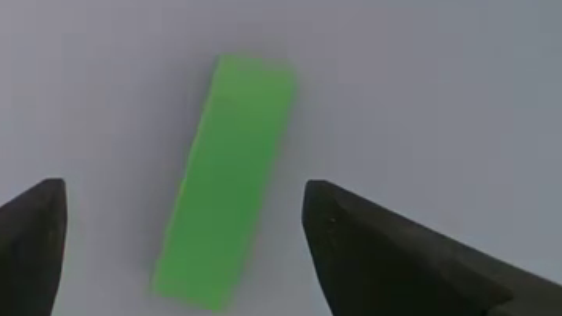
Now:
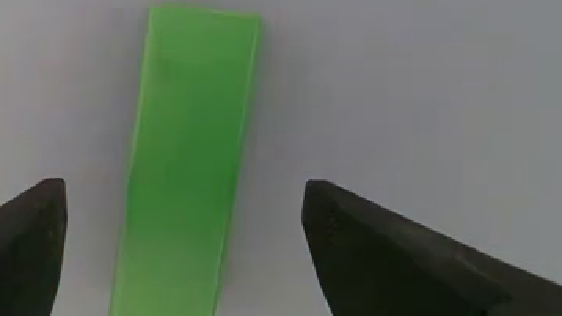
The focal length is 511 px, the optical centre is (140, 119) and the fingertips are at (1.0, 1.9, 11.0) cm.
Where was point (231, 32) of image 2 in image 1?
[273, 82]
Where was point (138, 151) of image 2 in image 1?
[194, 155]
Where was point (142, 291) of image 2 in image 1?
[180, 263]
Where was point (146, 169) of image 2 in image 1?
[198, 168]
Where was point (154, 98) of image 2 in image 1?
[211, 120]
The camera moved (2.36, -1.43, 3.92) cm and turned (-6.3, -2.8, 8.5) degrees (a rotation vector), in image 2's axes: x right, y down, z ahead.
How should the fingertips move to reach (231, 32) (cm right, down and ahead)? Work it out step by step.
Match in image 1: (273, 82)
Lens distortion: small
Without the rotation = (273, 82) rotated by (6.3, 2.8, -8.5) degrees = (291, 2)
Shift in x = 291 - 231 = 60 px
Pixels from centre = 291 - 140 = 151 px
Depth = (focal length * move right - pixels from centre * move ahead) / shift = (511 * 2.36 - 151 * 3.92) / 60 = (1205.96 - 591.92) / 60 = 614.04 / 60 = 10.2 cm
Right of the camera = (x - centre x) * depth / focal length = (231 - 140) * 10.2 / 511 = 1.8 cm
Down from the camera = (y - centre y) * depth / focal length = (32 - 119) * 10.2 / 511 = -1.7 cm
Offset = (right, down, depth) - fingertips = (1.8, -1.7, 10.2) - (1.0, 1.9, 11.0) = (0.8, -3.6, -0.8) cm
Is that point where the fingertips would close? no
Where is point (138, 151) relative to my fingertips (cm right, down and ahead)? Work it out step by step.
Match in image 1: (194, 155)
Lens distortion: small
Without the rotation = (194, 155) rotated by (6.3, 2.8, -8.5) degrees = (220, 89)
Shift in x = 220 - 138 = 82 px
Pixels from centre = 220 - 140 = 80 px
Depth = (focal length * move right - pixels from centre * move ahead) / shift = (511 * 2.36 - 80 * 3.92) / 82 = (1205.96 - 313.6) / 82 = 892.36 / 82 = 10.9 cm
Right of the camera = (x - centre x) * depth / focal length = (138 - 140) * 10.9 / 511 = 0.0 cm
Down from the camera = (y - centre y) * depth / focal length = (151 - 119) * 10.9 / 511 = 0.7 cm
Offset = (right, down, depth) - fingertips = (0.0, 0.7, 10.9) - (1.0, 1.9, 11.0) = (-1.0, -1.2, -0.1) cm
Is that point where the fingertips would close? maybe
